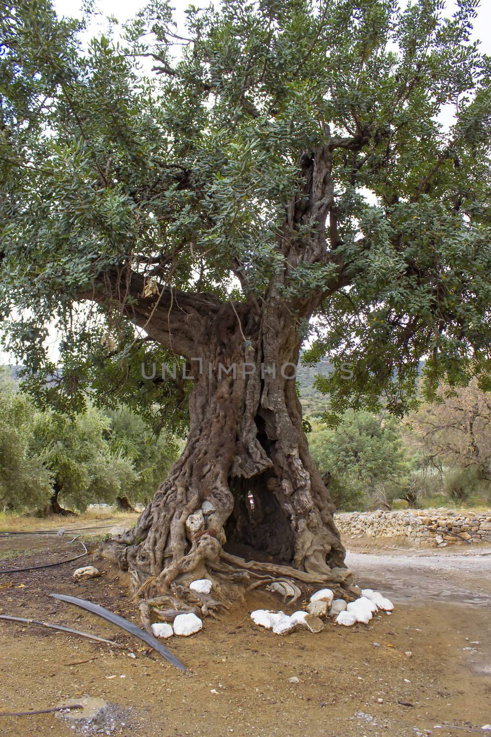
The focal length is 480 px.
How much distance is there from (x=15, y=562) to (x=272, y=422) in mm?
4404

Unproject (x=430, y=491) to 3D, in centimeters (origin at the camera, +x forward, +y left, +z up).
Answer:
(2684, -1030, -684)

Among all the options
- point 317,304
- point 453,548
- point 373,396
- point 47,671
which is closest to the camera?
point 47,671

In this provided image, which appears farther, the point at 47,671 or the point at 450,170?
the point at 450,170

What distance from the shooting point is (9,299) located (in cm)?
511

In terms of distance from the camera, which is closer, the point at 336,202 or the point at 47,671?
the point at 47,671

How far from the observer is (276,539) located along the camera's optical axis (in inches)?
251

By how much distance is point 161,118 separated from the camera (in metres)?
6.41

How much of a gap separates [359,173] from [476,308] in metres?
2.60

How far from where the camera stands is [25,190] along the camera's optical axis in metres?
5.26

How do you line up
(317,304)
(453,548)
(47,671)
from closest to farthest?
(47,671)
(317,304)
(453,548)

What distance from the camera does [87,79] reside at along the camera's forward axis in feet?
17.3

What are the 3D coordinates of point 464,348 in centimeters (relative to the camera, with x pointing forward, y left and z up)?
(650, -294, 28)

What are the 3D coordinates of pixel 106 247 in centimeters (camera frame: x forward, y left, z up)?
(496, 142, 124)

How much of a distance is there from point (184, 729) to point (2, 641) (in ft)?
6.53

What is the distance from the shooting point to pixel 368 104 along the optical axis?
6969 millimetres

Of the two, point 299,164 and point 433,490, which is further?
point 433,490

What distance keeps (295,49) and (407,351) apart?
4807 millimetres

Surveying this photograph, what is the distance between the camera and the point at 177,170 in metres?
6.34

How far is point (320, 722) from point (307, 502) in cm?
292

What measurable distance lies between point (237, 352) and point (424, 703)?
4.31m

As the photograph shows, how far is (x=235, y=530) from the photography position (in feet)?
21.6

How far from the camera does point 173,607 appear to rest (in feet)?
15.8
